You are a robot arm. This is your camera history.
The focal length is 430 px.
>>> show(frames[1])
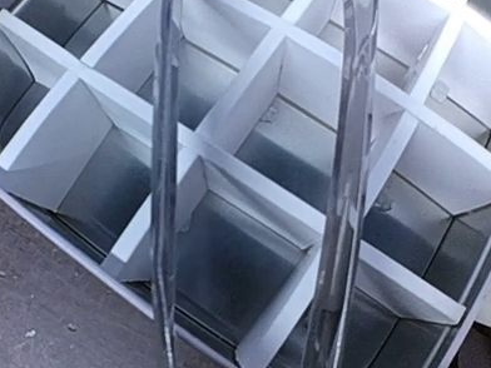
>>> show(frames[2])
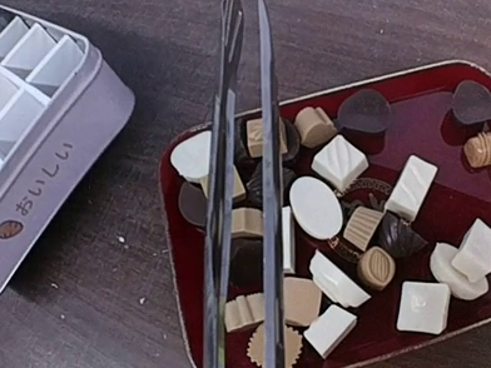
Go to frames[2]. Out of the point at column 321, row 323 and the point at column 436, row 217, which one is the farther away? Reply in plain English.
That's the point at column 436, row 217.

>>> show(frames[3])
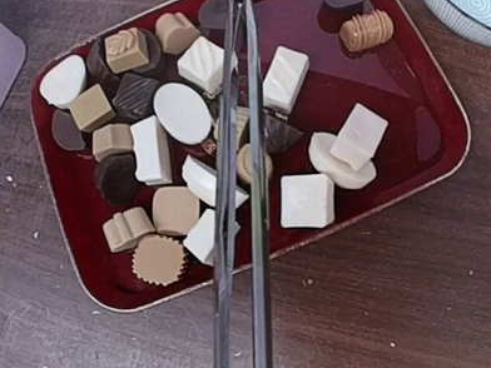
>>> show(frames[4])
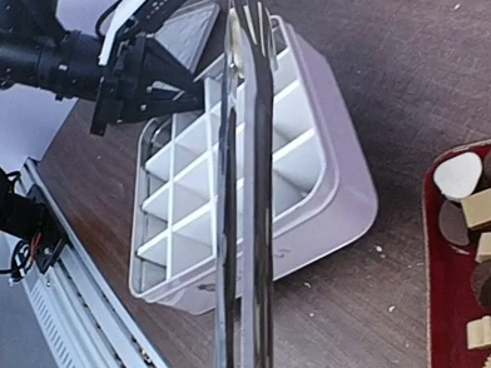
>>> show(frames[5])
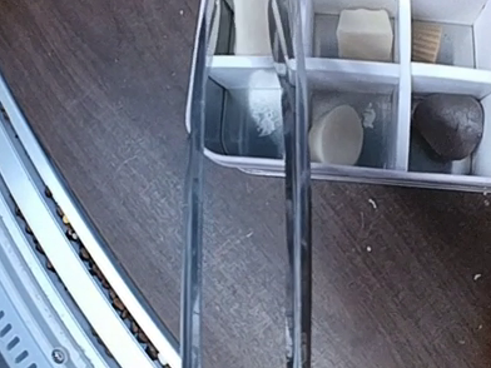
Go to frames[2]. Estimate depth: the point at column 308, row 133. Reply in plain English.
Approximately 258 mm.

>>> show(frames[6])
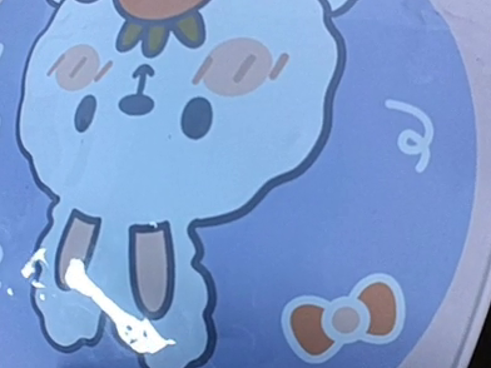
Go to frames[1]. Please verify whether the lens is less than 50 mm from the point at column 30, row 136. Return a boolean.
false

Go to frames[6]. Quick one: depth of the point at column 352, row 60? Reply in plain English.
87 mm, roughly.

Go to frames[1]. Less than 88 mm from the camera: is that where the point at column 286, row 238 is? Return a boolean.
false

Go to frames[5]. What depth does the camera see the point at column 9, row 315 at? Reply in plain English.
It's 259 mm away.

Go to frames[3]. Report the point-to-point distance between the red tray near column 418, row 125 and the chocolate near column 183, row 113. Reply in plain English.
Looks like 139 mm.

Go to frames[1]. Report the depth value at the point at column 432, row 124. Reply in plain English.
Somewhere near 116 mm.

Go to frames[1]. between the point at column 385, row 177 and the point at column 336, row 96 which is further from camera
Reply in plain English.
Probably the point at column 336, row 96.

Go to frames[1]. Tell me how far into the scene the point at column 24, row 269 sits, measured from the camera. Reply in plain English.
Roughly 154 mm from the viewpoint.

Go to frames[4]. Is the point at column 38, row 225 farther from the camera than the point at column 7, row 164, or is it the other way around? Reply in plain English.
My answer is the point at column 7, row 164.

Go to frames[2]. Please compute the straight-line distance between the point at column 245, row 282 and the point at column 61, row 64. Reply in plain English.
About 184 mm.

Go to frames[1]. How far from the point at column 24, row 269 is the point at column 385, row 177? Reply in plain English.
Approximately 140 mm.

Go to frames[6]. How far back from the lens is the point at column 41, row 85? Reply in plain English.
109 mm.

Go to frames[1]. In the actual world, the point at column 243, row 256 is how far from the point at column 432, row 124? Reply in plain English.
Roughly 81 mm in a straight line.

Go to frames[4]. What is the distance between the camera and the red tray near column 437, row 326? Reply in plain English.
231 mm from the camera.

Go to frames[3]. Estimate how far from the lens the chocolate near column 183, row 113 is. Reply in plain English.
Roughly 235 mm.

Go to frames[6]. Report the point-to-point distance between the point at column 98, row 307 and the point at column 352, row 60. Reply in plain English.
Around 80 mm, point to point.

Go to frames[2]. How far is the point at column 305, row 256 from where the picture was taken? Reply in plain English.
Estimated at 248 mm.

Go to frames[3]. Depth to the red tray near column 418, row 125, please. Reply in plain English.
I'd say 240 mm.

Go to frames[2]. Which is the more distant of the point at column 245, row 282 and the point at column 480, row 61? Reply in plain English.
The point at column 480, row 61 sits farther back.

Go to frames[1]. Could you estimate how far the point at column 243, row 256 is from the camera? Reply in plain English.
Somewhere near 156 mm.

